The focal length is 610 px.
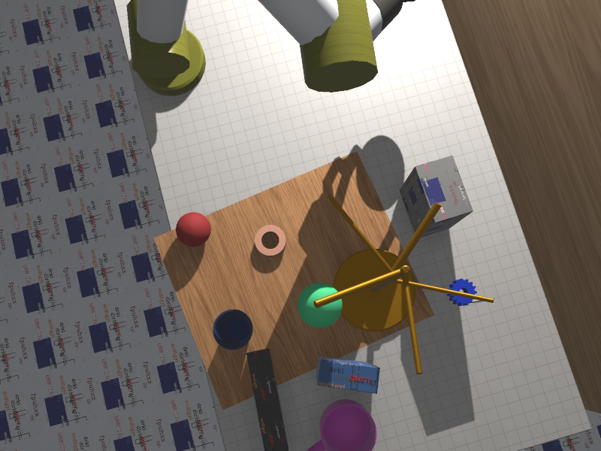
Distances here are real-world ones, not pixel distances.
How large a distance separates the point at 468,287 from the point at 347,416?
0.337 meters

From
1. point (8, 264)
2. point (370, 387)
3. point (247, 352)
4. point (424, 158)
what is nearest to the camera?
point (370, 387)

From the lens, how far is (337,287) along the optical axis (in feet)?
3.581

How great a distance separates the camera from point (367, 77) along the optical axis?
0.838m

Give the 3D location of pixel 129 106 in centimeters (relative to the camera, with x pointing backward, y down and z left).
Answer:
(-195.9, -38.2, 54.8)

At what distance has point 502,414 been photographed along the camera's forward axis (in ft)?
3.495

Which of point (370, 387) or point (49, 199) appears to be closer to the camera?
point (370, 387)

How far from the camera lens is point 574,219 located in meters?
1.074

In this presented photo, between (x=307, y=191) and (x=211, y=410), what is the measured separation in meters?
0.935

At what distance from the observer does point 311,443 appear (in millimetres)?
1060

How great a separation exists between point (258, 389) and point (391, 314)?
266 mm

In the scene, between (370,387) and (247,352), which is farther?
(247,352)

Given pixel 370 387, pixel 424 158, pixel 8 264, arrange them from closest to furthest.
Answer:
pixel 370 387, pixel 424 158, pixel 8 264

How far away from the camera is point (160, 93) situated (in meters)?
1.163

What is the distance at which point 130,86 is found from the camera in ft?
6.465

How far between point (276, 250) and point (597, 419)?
124.8 cm

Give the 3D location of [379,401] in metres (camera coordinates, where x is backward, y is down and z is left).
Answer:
(-1.071, 0.307, -0.139)

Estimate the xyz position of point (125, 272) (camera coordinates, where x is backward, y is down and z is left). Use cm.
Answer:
(-186.7, 14.3, 53.4)

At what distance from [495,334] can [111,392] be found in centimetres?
119.3

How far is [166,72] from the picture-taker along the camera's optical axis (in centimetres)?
109.1

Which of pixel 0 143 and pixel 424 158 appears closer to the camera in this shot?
pixel 424 158

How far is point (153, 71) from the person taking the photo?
1.079 metres

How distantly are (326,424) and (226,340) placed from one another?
0.227 m
